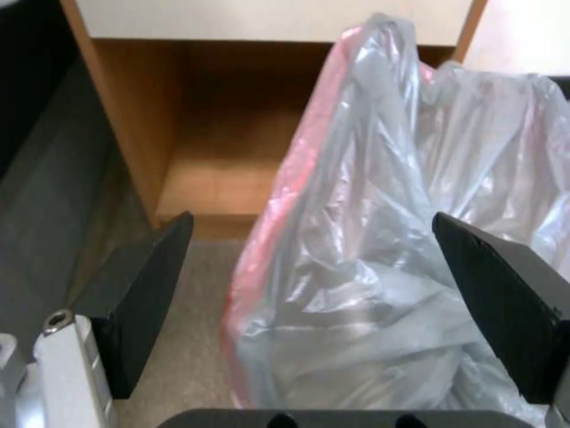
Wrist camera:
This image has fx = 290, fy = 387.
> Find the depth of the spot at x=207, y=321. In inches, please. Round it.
17 inches
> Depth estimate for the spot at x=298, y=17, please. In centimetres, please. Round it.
26 centimetres
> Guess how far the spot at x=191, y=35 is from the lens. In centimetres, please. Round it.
27 centimetres
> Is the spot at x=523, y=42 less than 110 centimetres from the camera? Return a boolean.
True
